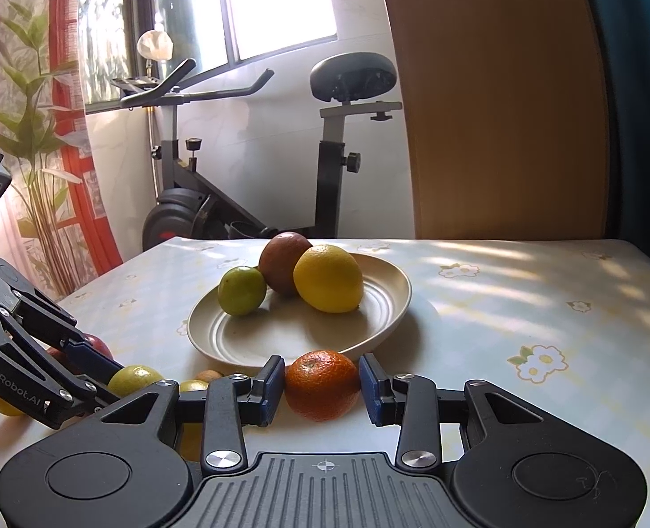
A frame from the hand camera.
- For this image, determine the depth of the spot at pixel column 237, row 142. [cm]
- 120.9 centimetres
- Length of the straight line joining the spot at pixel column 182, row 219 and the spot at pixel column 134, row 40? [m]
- 1.166 metres
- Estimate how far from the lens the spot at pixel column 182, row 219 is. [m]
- 1.045 metres
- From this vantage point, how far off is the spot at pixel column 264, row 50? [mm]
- 1173 millimetres
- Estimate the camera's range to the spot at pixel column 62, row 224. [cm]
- 69.6 centimetres
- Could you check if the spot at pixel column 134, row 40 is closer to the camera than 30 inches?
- no
